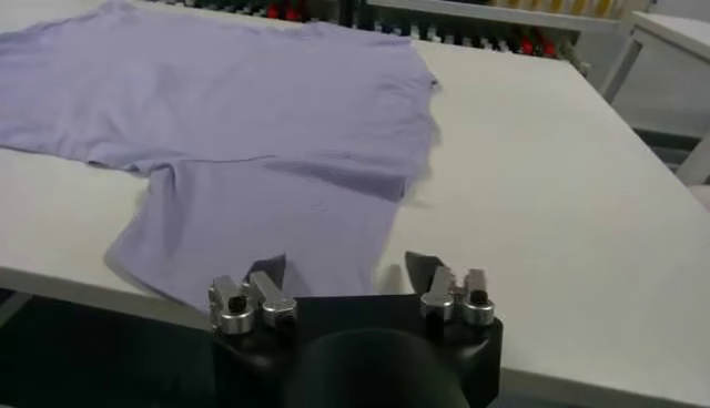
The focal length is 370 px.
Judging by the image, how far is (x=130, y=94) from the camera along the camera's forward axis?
0.389 metres

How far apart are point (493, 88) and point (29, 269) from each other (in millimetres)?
518

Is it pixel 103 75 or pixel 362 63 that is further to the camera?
pixel 362 63

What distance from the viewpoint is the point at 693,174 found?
0.849 metres

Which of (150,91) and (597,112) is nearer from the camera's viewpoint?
(150,91)

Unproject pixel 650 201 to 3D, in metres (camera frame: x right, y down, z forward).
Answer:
(0.265, -0.006, 0.331)

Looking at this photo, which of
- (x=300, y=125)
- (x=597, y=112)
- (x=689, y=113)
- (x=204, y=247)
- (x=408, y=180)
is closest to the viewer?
(x=204, y=247)

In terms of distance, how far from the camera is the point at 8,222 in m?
0.241

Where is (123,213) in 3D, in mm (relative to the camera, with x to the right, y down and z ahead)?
(-166, 4, 257)

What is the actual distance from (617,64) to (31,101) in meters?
1.450

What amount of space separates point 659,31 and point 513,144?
972 mm

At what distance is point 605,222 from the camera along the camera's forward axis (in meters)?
0.303

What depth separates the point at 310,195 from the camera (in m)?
0.284

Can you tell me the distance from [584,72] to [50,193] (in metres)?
1.598

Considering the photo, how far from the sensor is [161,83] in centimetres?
41.9

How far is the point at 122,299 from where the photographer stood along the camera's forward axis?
0.210 meters

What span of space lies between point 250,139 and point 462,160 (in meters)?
0.203

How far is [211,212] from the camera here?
0.260 metres

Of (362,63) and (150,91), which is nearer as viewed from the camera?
(150,91)

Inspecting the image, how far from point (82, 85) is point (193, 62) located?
128 millimetres

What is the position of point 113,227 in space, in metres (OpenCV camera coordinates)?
(-0.165, 0.013, 0.245)

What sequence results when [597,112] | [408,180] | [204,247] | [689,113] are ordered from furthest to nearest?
[689,113] > [597,112] > [408,180] > [204,247]

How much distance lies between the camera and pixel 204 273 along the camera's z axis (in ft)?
0.721
